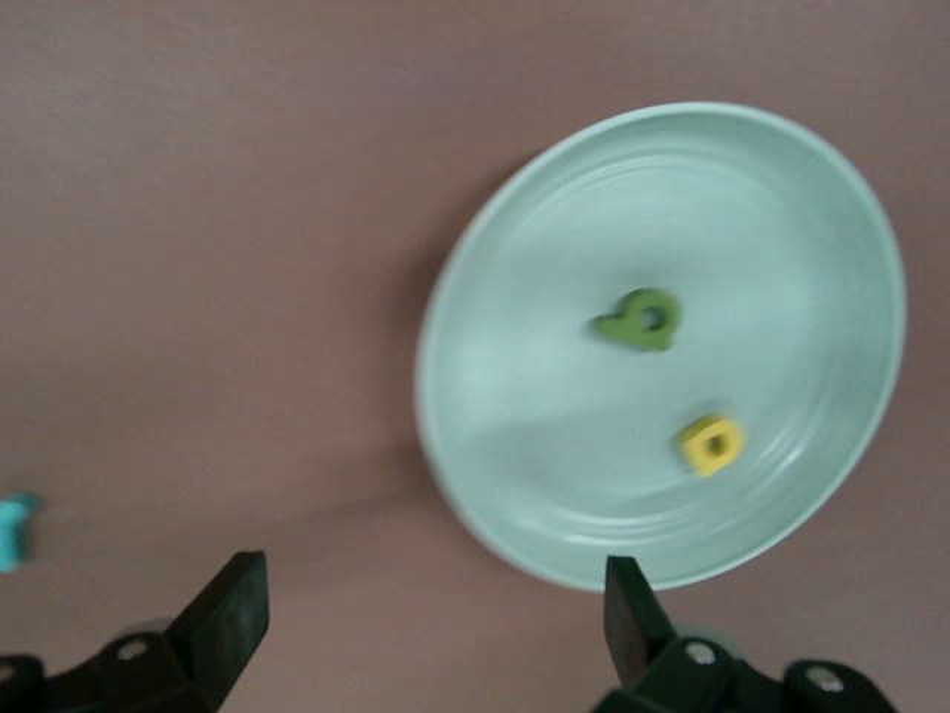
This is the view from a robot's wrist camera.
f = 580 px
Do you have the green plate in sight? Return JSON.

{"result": true}

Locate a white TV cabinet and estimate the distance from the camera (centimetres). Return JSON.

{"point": null, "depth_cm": null}

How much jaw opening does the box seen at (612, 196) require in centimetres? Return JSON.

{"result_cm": null}

